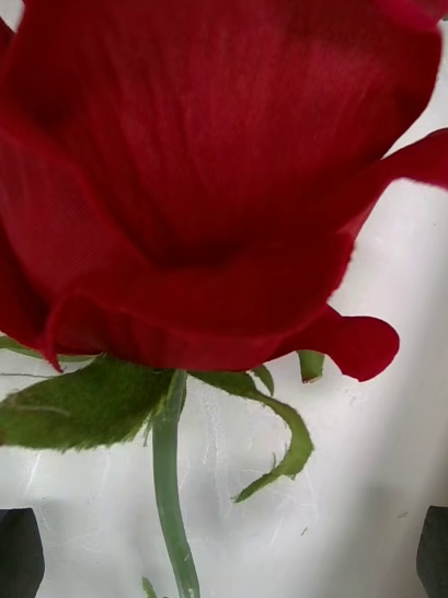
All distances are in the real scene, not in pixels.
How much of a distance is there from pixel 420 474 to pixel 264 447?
5.8cm

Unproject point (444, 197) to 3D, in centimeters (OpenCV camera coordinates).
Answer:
(6.1, -2.8, 12.1)

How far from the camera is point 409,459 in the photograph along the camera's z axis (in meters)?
0.14

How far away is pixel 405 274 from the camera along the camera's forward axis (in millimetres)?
123

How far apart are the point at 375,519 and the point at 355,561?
1.6 cm

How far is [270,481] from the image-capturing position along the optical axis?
0.13 metres

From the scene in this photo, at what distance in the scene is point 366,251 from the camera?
0.12m

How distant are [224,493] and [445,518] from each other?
0.06 meters

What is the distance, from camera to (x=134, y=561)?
119mm

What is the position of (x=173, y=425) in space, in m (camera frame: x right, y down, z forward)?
(-0.013, 0.034, 0.113)

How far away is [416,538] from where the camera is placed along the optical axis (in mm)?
147

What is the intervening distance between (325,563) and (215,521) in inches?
1.75

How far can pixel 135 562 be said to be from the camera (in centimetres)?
11.9

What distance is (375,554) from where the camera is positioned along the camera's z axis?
14.3 cm

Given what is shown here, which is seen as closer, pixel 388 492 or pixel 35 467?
pixel 35 467

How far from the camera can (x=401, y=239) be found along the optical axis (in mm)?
120

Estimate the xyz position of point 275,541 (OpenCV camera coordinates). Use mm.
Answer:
(16, 75, 131)

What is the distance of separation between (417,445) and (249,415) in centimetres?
6.0
